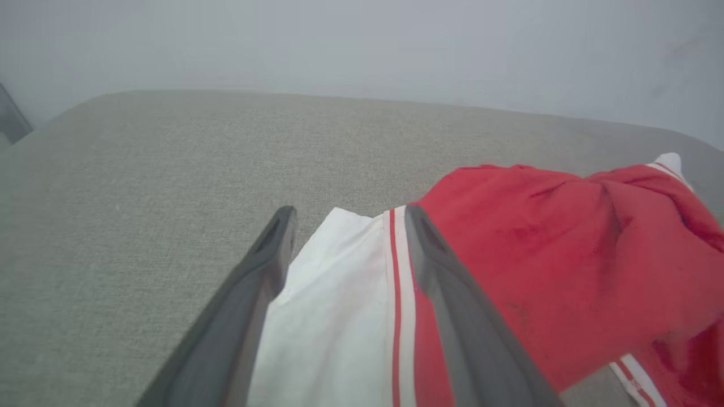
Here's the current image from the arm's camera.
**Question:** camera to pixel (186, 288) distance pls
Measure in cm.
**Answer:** 17.8

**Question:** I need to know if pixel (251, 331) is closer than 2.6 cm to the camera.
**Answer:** No

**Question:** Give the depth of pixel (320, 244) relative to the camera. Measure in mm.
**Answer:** 208

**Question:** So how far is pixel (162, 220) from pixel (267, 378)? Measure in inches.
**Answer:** 5.8

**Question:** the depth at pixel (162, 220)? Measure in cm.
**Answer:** 21.4

